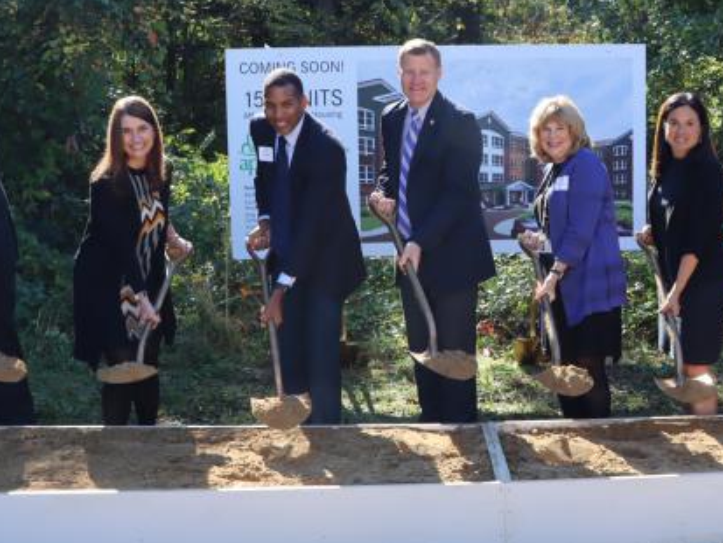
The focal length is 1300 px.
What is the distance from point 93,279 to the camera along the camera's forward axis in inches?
200

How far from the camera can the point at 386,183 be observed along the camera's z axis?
5078 millimetres

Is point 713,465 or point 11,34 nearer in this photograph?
point 713,465

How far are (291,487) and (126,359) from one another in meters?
1.35

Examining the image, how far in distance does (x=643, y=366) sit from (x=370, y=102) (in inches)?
85.3

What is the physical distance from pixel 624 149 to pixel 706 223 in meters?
2.45

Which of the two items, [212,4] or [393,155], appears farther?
[212,4]

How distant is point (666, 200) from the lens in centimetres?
480

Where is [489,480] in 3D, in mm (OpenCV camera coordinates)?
(406, 667, 4134)

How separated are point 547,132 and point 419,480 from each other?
1378mm

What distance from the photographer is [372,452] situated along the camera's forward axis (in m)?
4.52

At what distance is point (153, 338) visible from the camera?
17.0ft

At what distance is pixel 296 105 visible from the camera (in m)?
4.76

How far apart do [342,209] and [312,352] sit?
555 mm

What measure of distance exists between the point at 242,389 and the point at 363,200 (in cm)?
127

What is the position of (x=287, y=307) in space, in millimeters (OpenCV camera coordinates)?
(-274, 135, 4968)

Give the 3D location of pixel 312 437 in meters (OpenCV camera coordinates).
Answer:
(-0.17, 0.59, 4.68)

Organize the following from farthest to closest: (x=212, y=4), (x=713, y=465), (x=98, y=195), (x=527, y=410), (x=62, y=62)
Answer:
(x=212, y=4) > (x=62, y=62) > (x=527, y=410) > (x=98, y=195) > (x=713, y=465)

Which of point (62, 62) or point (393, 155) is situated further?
point (62, 62)

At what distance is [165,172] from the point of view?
204 inches

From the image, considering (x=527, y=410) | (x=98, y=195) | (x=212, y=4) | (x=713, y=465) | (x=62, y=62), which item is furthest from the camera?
(x=212, y=4)

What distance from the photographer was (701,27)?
815cm

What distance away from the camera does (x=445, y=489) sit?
3.96m
